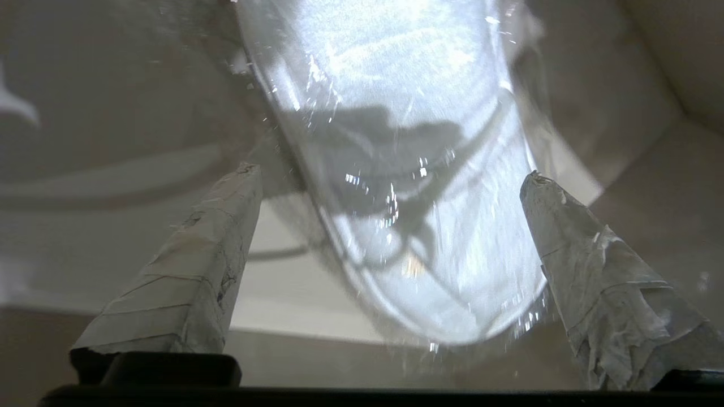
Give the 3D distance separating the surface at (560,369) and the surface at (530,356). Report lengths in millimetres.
23 mm
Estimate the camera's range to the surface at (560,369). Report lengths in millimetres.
267 mm
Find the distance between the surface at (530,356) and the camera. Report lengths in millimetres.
285 mm
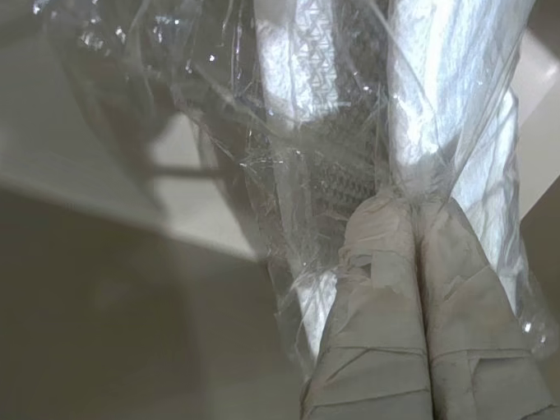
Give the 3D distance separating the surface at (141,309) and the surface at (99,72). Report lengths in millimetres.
118 mm
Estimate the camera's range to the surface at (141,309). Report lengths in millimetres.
282 mm
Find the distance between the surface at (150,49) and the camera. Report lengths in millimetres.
260 mm
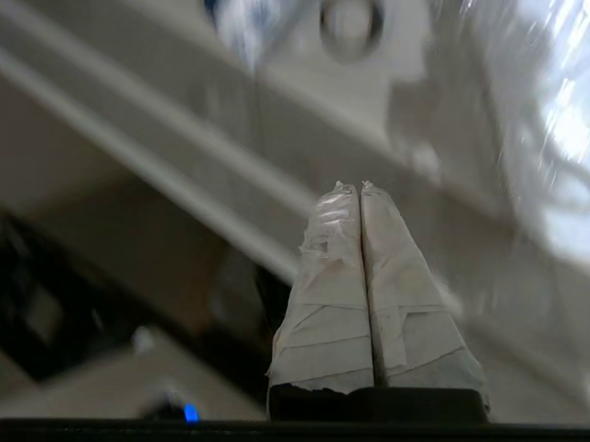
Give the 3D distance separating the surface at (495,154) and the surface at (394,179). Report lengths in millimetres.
104 mm
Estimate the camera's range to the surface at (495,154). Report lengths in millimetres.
356 mm
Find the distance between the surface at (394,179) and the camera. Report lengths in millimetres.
419 mm
